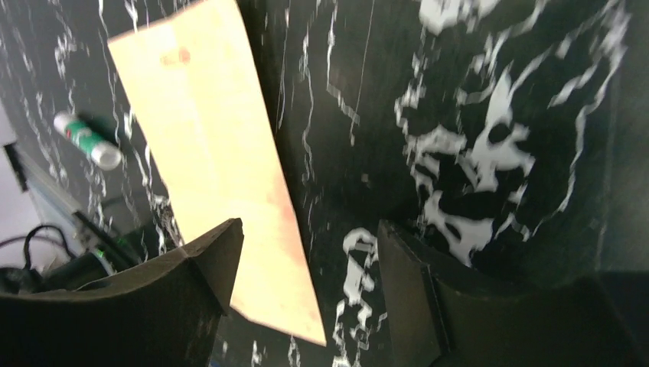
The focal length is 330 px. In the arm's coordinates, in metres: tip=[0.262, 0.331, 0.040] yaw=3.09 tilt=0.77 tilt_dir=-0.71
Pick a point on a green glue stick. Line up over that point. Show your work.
Green glue stick: at (70, 126)
Where the gripper would land: (336, 206)
Error right in the picture ~ -0.280 m
Error up in the picture ~ 0.003 m
Picture right, in the arm's axes = (cos(yaw), sin(yaw)) = (cos(3.09), sin(3.09)) = (-0.999, 0.052)
Picture up, in the arm's axes = (-sin(yaw), cos(yaw)) = (-0.052, -0.999)
Move = error right * picture right + error up * picture up = -0.280 * (-0.999, 0.052) + 0.003 * (-0.052, -0.999) = (0.280, -0.018) m
New position = tip + move = (0.262, 0.331) + (0.280, -0.018) = (0.542, 0.313) m
Distance to move = sqrt(0.280**2 + (-0.018)**2) = 0.281 m
Lined up before the move (within 0.02 m)? 0.281 >= 0.02, so no
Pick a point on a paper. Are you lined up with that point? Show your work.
Paper: at (183, 59)
Where the gripper would land: (336, 206)
Error right in the picture ~ -0.104 m
Error up in the picture ~ 0.066 m
Picture right, in the arm's axes = (cos(yaw), sin(yaw)) = (cos(3.09), sin(3.09)) = (-0.999, 0.052)
Picture up, in the arm's axes = (-sin(yaw), cos(yaw)) = (-0.052, -0.999)
Move = error right * picture right + error up * picture up = -0.104 * (-0.999, 0.052) + 0.066 * (-0.052, -0.999) = (0.100, -0.071) m
New position = tip + move = (0.262, 0.331) + (0.100, -0.071) = (0.362, 0.260) m
Distance to move = sqrt(0.100**2 + (-0.071)**2) = 0.123 m
Lined up (within 0.02 m)? 0.123 >= 0.02, so no
